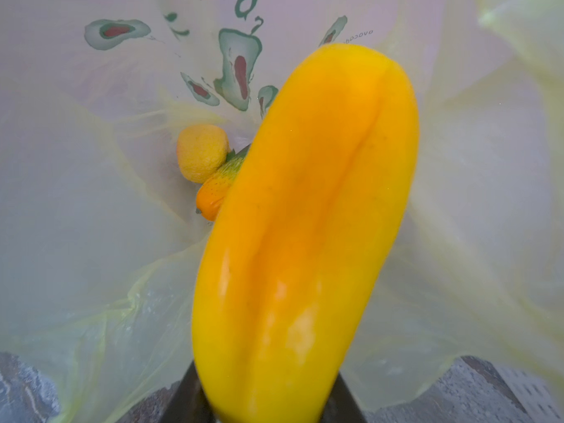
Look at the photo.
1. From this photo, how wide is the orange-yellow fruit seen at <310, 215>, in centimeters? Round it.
4 centimeters.
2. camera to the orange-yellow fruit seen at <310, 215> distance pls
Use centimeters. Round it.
7 centimeters.
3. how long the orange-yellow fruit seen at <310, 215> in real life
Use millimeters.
103 millimeters.
